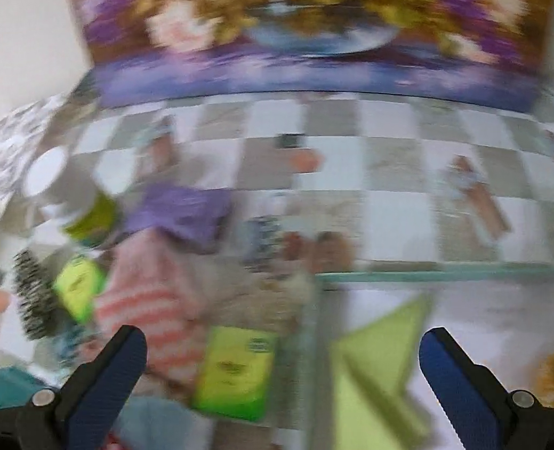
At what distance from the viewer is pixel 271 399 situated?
0.699 feet

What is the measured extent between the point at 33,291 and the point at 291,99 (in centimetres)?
34.4

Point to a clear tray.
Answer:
[461,270]

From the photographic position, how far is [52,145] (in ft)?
1.24

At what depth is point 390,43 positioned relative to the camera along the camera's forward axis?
309 mm

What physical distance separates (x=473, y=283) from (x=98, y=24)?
1.655 ft

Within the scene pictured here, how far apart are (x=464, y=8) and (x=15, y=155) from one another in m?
0.67

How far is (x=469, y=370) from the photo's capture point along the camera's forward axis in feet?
0.24

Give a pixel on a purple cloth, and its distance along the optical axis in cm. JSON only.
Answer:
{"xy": [184, 210], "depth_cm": 27.9}

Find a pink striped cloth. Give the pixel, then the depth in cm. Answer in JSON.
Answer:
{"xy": [152, 298], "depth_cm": 22.4}

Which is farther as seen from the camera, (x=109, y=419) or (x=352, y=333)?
(x=352, y=333)

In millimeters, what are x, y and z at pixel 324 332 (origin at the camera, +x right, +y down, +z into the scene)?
(35, 78, 228)

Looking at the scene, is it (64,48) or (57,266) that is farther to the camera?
(64,48)

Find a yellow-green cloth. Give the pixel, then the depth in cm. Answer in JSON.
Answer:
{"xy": [372, 395], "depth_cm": 18.7}

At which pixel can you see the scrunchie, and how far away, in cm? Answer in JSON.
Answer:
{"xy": [34, 298], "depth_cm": 23.2}

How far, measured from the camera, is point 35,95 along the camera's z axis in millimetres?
496

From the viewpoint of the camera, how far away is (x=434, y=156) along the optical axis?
0.30 meters

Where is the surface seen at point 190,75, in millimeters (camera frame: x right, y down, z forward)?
(-109, -188, 372)

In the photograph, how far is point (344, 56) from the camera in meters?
0.33

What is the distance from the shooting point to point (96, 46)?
34.3 cm

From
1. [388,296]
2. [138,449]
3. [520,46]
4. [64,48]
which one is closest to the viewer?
[138,449]

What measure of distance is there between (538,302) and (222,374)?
264 millimetres
